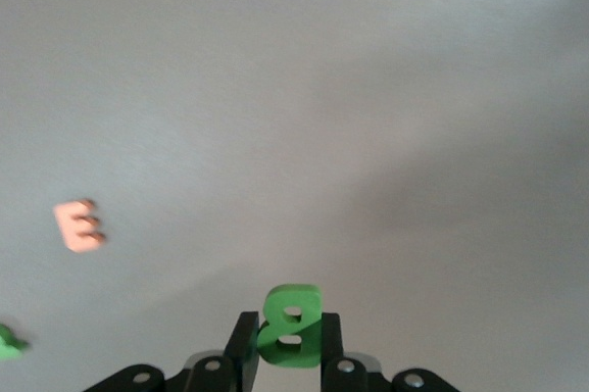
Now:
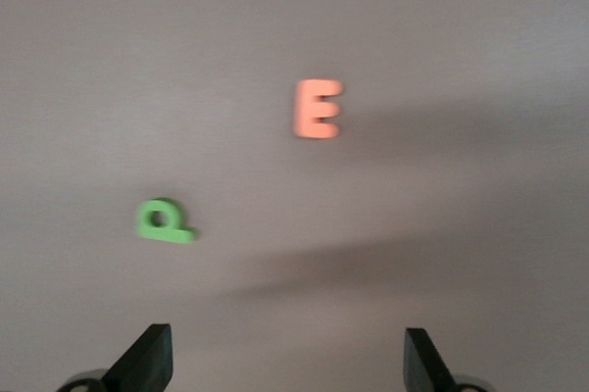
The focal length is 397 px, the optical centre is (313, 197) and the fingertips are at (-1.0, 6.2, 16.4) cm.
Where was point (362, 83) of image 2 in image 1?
[107, 195]
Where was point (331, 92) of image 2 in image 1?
[83, 209]
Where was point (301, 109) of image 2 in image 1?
[63, 231]
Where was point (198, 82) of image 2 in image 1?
out of view
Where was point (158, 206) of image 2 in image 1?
out of view
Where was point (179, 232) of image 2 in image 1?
[9, 348]
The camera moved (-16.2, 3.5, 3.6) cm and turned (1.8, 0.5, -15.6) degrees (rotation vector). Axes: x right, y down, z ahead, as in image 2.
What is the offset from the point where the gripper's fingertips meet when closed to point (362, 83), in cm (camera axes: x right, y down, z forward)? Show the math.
Match in image 1: (107, 195)
Lens distortion: small
Without the rotation = (107, 195) rotated by (-1.8, -0.5, 15.6) degrees = (109, 151)
Parallax in x = 109 - 362 = -253 px
Pixels from centre = 109 - 313 = -204 px
Depth = (focal length × move right - pixels from centre × move ahead) / parallax = (397 × (-16.2) - (-204) × 3.6) / (-253) = (-6431.4 - (-734.4)) / (-253) = -5697 / (-253) = 22.5 cm
Right of the camera = (x - centre x) × depth / focal length = (362 - 313) × 22.5 / 397 = 2.8 cm
Down from the camera = (y - centre y) × depth / focal length = (83 - 197) × 22.5 / 397 = -6.5 cm
From the fingertips = (right, down, depth) - fingertips = (2.8, -6.5, 22.5) - (-1.0, 6.2, 16.4) = (3.8, -12.7, 6.1) cm
Is that point where the fingertips would close? no
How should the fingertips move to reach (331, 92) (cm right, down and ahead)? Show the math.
Match in image 1: (83, 209)
Lens distortion: small
Without the rotation = (83, 209) rotated by (-1.8, -0.5, 15.6) degrees = (82, 158)
Parallax in x = 82 - 331 = -249 px
Pixels from centre = 82 - 313 = -231 px
Depth = (focal length × move right - pixels from centre × move ahead) / parallax = (397 × (-16.2) - (-231) × 3.6) / (-249) = (-6431.4 - (-831.6)) / (-249) = -5599.8 / (-249) = 22.5 cm
Right of the camera = (x - centre x) × depth / focal length = (331 - 313) × 22.5 / 397 = 1.0 cm
Down from the camera = (y - centre y) × depth / focal length = (92 - 197) × 22.5 / 397 = -6.0 cm
From the fingertips = (right, down, depth) - fingertips = (1.0, -6.0, 22.5) - (-1.0, 6.2, 16.4) = (2.0, -12.2, 6.1) cm
Is that point where the fingertips would close? no
